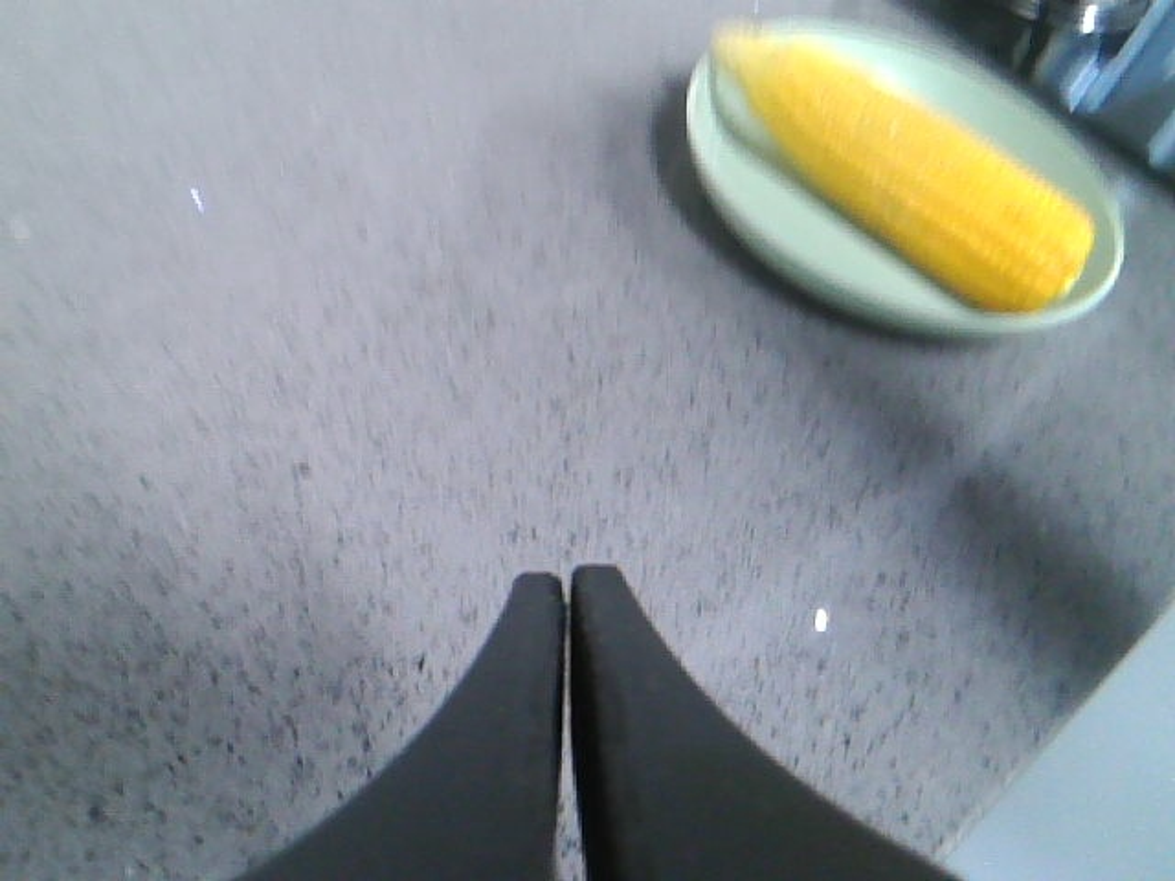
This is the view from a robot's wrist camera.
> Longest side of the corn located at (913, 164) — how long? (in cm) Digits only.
18.4
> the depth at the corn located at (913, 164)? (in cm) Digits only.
36.9
